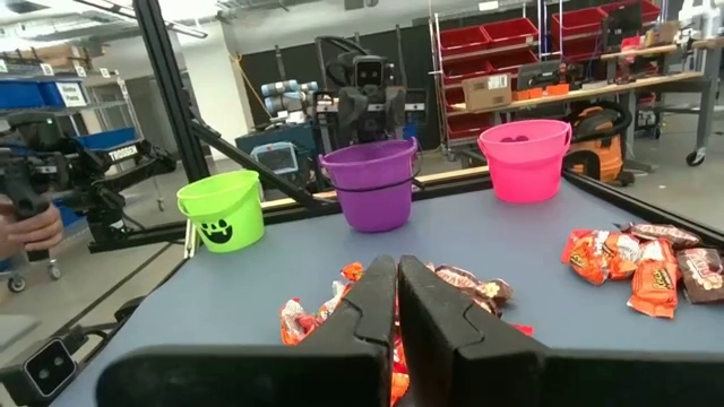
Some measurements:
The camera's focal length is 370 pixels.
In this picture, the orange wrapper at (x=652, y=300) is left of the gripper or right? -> right
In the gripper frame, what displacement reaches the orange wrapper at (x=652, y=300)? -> right: 10.2 inches, down: 5.8 inches, forward: 7.5 inches
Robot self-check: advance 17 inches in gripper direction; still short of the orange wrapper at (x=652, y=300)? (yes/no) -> no
